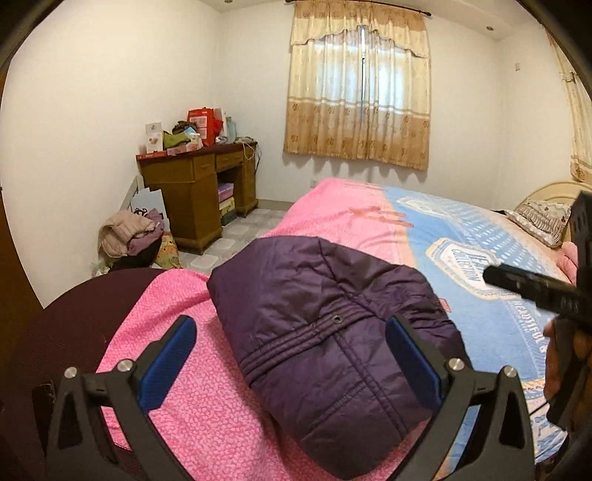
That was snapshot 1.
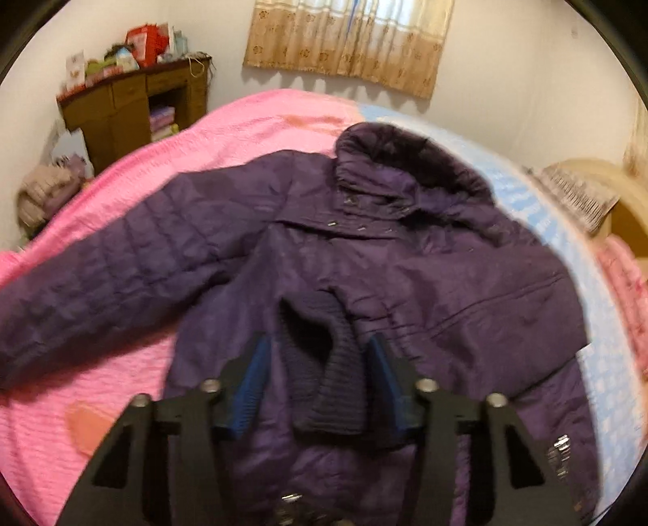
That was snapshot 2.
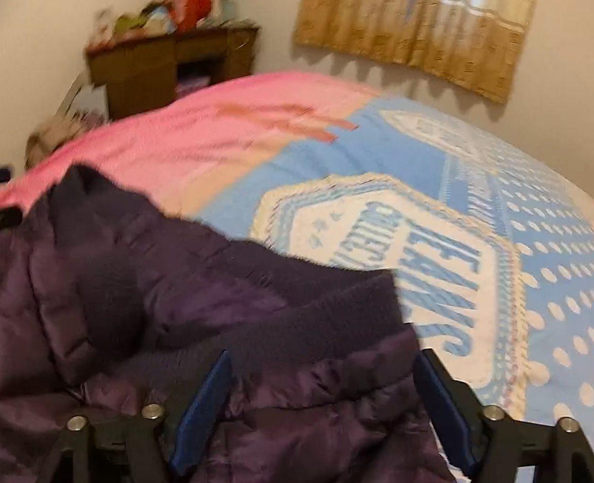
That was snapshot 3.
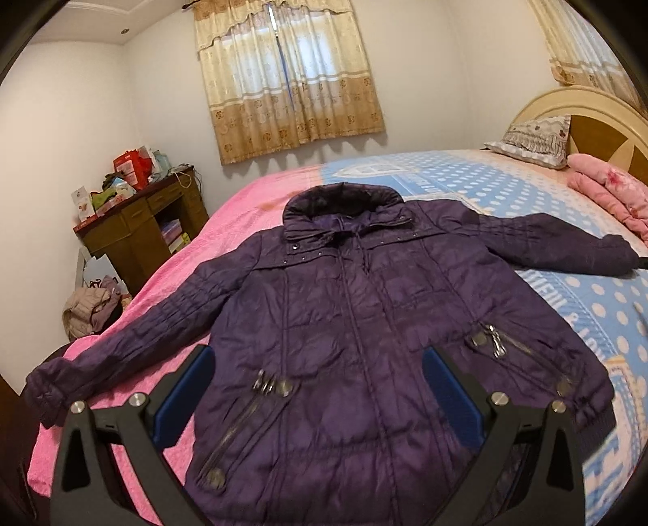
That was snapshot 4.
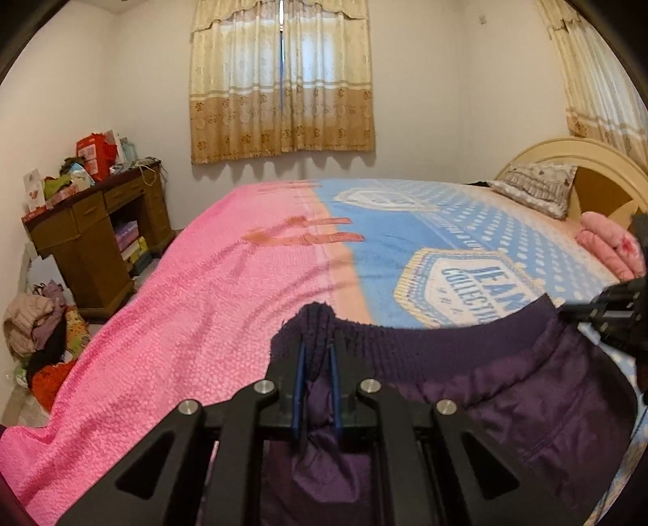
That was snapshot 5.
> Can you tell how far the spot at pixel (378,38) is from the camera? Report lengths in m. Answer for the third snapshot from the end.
1.42 m
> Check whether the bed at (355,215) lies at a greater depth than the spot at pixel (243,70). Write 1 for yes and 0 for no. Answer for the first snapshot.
0
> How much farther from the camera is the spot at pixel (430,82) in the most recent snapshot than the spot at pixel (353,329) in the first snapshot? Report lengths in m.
1.29 m
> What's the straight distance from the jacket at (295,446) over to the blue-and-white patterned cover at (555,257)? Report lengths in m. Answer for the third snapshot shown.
0.48 m
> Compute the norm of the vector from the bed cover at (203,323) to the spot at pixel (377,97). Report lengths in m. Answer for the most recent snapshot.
2.04 m
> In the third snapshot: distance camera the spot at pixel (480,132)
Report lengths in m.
0.84 m
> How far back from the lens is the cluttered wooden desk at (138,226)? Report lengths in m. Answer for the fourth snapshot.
1.24 m
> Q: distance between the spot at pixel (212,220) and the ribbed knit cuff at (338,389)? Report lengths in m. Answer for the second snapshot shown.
0.13 m
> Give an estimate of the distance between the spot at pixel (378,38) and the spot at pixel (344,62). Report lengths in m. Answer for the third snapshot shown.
0.31 m
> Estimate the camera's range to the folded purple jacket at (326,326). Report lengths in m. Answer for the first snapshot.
0.18 m
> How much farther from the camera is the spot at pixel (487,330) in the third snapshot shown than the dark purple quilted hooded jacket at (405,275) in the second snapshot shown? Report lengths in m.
0.06 m
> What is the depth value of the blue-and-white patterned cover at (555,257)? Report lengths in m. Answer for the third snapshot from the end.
0.33 m
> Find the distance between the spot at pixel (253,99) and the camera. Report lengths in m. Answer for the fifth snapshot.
1.44 m
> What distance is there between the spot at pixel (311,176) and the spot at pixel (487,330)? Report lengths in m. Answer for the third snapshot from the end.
0.28 m
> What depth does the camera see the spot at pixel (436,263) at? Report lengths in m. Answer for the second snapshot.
0.17 m
